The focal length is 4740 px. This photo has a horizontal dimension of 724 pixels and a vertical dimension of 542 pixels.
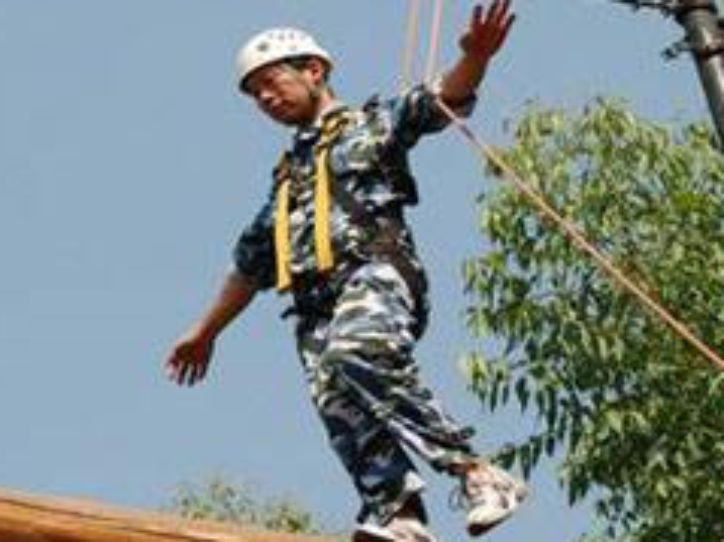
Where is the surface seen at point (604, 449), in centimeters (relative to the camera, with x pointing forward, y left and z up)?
(2515, -128, -95)

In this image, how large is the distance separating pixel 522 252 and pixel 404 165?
13.4 metres

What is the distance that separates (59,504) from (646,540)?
51.0ft

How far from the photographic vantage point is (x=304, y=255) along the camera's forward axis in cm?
1220

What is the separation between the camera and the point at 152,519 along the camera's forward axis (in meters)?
10.1

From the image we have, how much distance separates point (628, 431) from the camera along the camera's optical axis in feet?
82.5

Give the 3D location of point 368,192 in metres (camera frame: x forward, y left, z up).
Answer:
(12.18, -0.02, 0.20)

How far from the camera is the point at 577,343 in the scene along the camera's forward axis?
82.5ft

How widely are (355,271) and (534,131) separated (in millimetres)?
14069

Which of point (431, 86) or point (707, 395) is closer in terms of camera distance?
point (431, 86)

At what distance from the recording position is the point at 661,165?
25.9 meters

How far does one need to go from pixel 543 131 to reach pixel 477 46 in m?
14.6

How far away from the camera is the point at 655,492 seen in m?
24.7

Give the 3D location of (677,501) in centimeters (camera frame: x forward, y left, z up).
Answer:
(2494, -165, -121)

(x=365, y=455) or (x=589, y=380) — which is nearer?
(x=365, y=455)

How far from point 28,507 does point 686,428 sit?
50.1 feet

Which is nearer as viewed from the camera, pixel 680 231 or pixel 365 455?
pixel 365 455

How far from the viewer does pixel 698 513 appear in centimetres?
2497

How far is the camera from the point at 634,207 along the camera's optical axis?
84.7 ft

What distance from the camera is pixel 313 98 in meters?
12.4

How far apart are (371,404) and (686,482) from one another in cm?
1330
